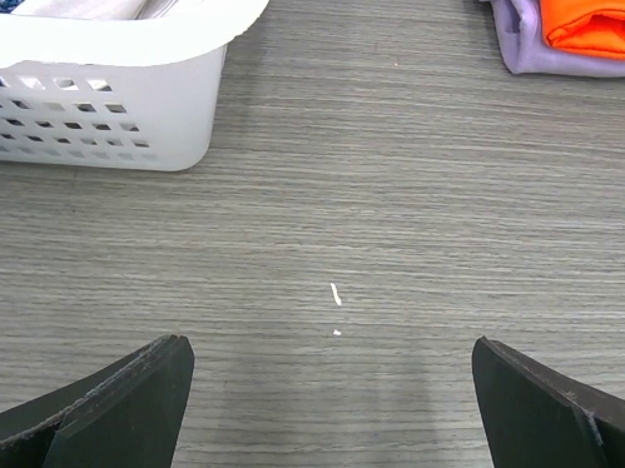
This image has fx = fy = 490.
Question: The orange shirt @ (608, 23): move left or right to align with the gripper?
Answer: Left.

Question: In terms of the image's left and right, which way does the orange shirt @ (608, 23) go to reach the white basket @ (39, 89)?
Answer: Left.

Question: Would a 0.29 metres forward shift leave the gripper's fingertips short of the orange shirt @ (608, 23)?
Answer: No.

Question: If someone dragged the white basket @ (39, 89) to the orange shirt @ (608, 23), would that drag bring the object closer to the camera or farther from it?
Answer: Farther.

